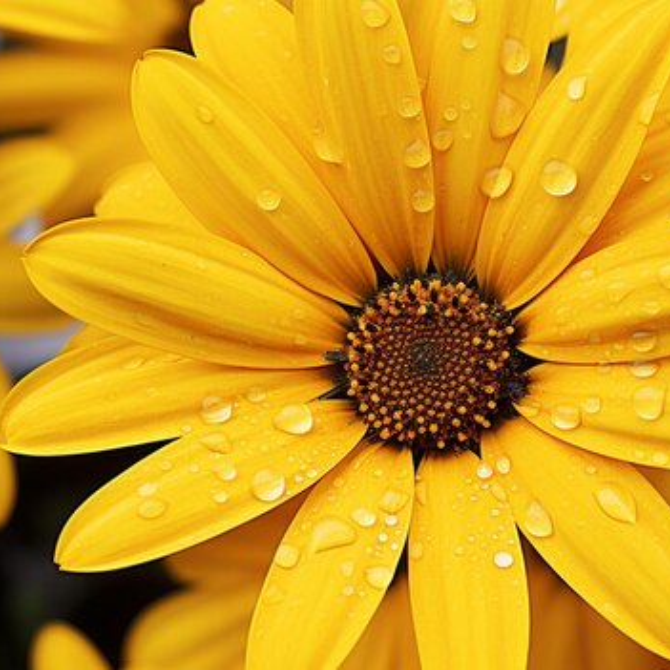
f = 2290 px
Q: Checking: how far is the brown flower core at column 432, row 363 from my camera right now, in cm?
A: It's roughly 21.3 cm from the lens.
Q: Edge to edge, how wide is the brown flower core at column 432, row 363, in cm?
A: Something like 1.6 cm.
